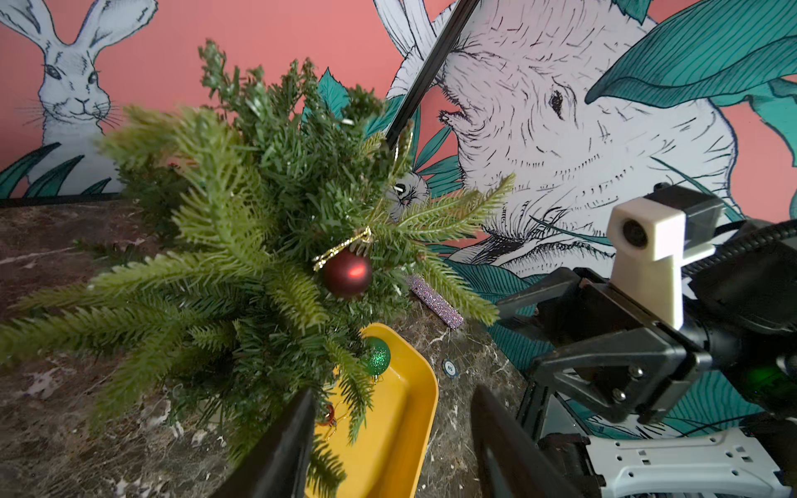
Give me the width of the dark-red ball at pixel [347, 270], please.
2.5 cm.
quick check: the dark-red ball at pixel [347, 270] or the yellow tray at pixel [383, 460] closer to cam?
The dark-red ball.
